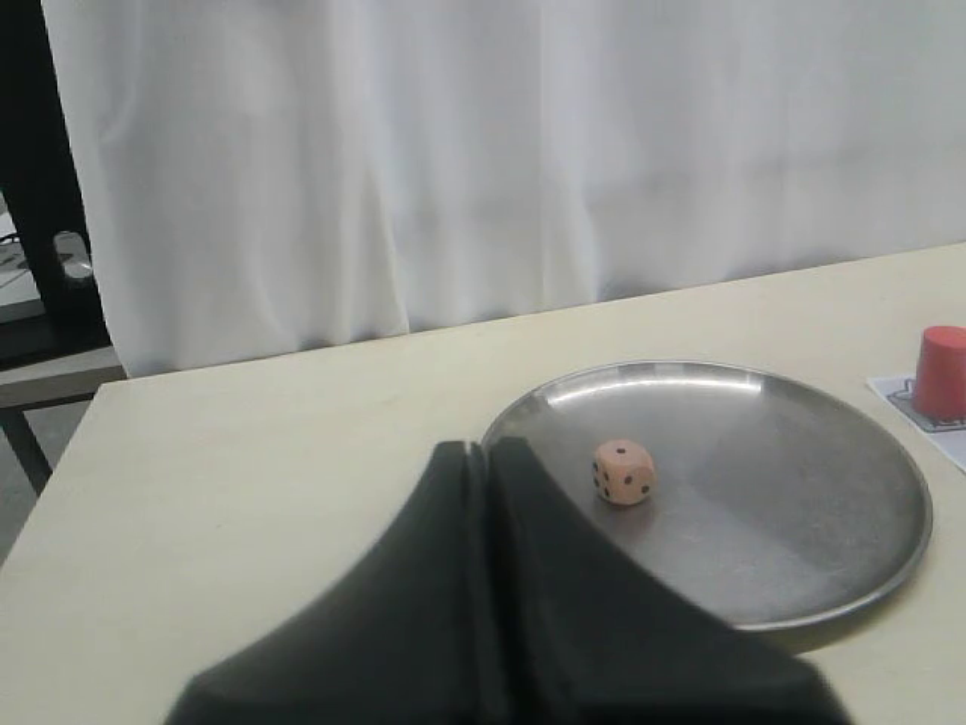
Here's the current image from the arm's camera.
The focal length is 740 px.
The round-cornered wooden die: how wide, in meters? That'd be about 0.036 m.
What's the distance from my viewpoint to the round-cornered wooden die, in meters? Close to 0.426 m.
